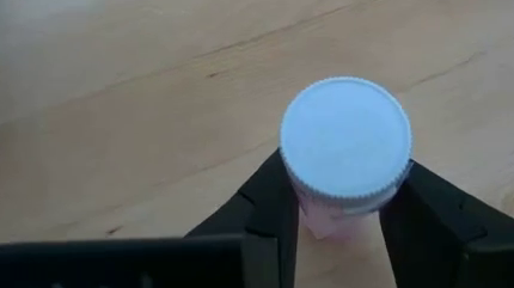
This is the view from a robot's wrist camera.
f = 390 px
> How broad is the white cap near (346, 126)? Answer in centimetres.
2.7 centimetres.
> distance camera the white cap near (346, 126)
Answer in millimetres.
79 millimetres.
